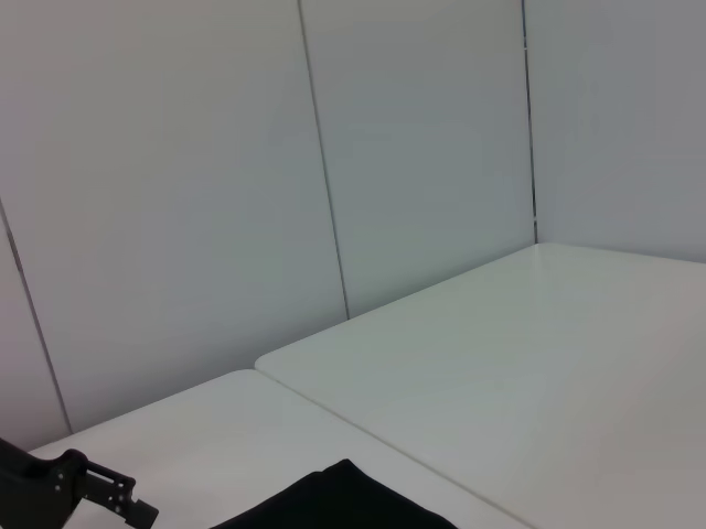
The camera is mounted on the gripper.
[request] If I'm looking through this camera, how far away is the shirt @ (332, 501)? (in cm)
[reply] 54.5 cm
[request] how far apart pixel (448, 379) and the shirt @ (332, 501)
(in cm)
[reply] 23.4 cm
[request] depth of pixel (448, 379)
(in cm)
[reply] 73.4 cm
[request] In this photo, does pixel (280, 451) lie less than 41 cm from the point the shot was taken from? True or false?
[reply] False
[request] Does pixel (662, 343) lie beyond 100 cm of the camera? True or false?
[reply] False
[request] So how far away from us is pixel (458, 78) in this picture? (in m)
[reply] 1.011 m
